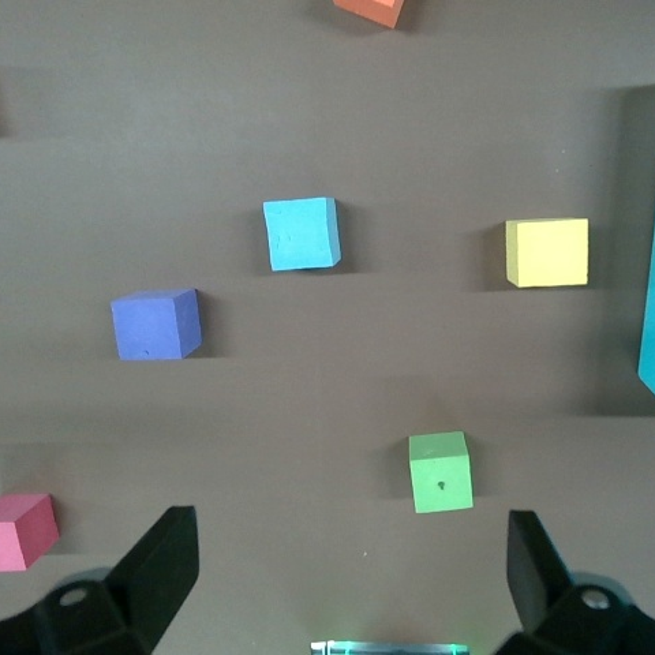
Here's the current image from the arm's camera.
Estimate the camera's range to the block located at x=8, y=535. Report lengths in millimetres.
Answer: Roughly 558 mm.
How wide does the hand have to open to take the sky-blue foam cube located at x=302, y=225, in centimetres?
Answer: 6.4 cm or so.
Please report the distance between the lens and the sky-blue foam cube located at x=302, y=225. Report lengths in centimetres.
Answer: Depth: 48.4 cm.
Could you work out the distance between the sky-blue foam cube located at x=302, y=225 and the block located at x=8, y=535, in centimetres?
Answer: approx 46.0 cm
